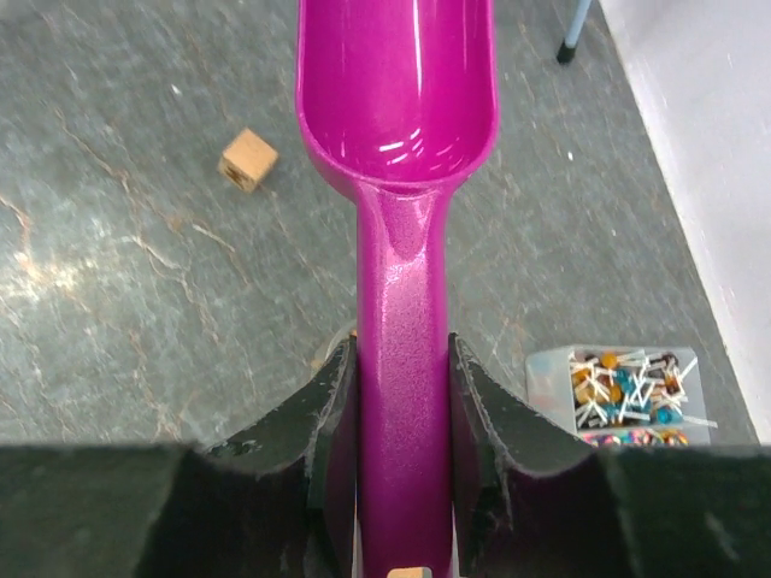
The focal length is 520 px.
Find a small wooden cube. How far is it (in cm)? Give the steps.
Pixel: (249, 155)
Edges: (230, 180), (263, 141)
Apparent size = √((263 − 230)² + (180 − 141)²) = 51 px
Physical size ≈ 3.8 cm
Distance from the camera = focal length × physical size ÷ apparent size = 520 × 3.8 ÷ 51 = 38.7 cm
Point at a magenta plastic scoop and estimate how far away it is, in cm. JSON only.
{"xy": [398, 111], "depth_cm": 14.1}
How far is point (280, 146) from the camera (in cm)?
42.1
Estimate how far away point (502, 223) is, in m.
0.510
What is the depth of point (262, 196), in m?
0.404
